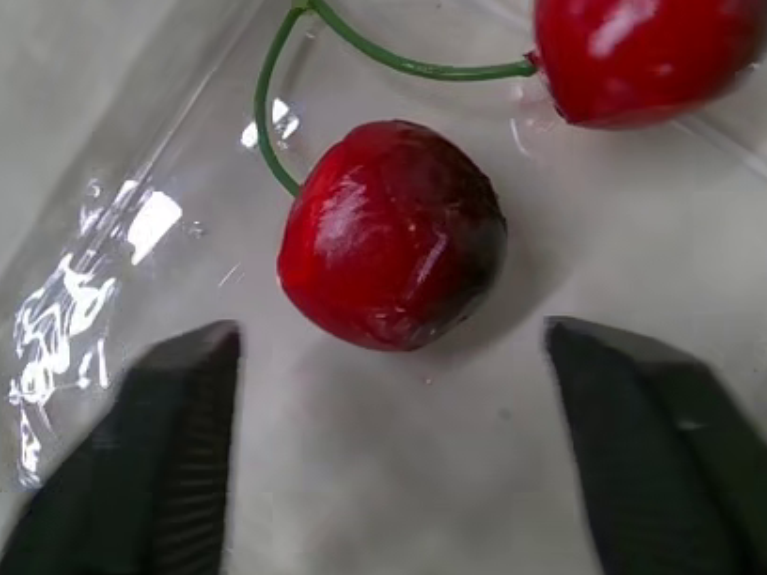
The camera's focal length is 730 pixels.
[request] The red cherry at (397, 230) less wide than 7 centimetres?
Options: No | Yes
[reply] Yes
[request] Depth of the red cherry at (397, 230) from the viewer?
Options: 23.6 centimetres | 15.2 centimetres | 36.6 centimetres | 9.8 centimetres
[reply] 9.8 centimetres
